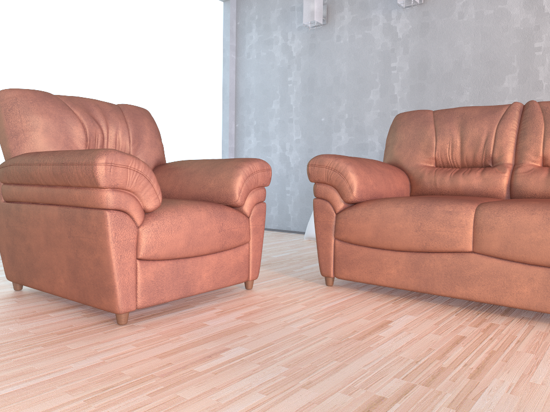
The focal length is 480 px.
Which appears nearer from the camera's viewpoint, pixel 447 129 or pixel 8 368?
pixel 8 368

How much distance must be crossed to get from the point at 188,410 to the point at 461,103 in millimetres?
3225

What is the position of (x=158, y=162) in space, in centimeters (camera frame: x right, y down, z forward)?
(-63, -23, 255)

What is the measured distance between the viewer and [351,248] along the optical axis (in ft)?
7.37

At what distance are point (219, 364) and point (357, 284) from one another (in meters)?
1.20

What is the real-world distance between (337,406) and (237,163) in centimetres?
130

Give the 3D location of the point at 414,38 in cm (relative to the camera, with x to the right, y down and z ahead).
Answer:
(111, -134, 380)

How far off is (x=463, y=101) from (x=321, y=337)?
2.65 metres

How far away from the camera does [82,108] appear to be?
89.7 inches

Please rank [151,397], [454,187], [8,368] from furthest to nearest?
1. [454,187]
2. [8,368]
3. [151,397]

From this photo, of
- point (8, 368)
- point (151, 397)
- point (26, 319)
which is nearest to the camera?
point (151, 397)

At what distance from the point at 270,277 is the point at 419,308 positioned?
0.85 metres

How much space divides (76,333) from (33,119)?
1.00 meters

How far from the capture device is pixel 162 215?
1.78 m

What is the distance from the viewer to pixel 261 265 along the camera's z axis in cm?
287

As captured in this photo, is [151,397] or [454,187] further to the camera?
[454,187]

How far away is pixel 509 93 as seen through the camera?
339 centimetres

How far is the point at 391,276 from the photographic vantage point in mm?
2124

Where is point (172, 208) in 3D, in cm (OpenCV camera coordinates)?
(-40, 1, 185)

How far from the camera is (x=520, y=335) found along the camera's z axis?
1.66m

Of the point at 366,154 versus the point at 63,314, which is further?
the point at 366,154

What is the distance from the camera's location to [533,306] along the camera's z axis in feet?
5.85

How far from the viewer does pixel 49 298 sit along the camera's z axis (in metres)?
2.04
